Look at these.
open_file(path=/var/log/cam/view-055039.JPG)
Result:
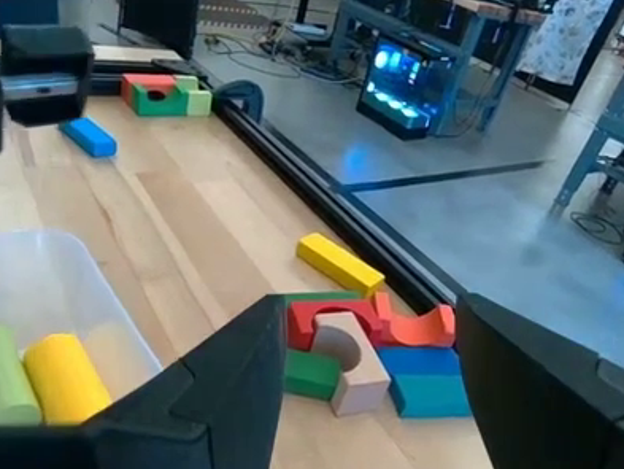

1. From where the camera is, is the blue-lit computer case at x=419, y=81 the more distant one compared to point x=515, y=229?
Yes
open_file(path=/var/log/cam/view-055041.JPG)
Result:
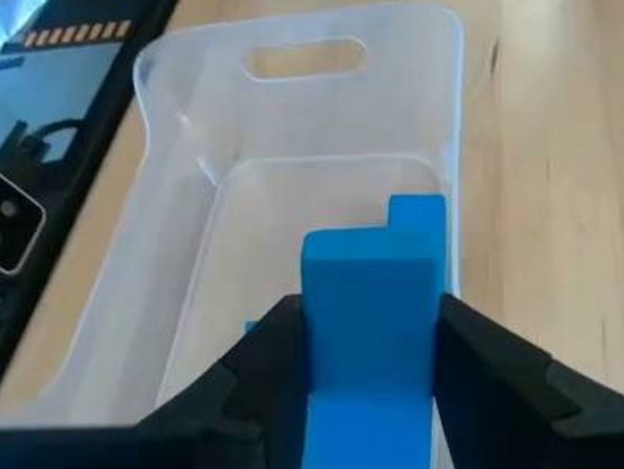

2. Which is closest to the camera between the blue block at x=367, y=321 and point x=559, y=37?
Going with the blue block at x=367, y=321.
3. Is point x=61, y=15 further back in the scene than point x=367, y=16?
Yes
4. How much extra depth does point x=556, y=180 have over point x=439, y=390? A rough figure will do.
Approximately 14 cm.
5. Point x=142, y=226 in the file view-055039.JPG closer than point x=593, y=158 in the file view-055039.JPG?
Yes
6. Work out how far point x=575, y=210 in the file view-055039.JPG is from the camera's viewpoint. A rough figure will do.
Roughly 310 cm.
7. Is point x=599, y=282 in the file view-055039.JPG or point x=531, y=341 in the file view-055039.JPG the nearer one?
The nearer one is point x=531, y=341 in the file view-055039.JPG.
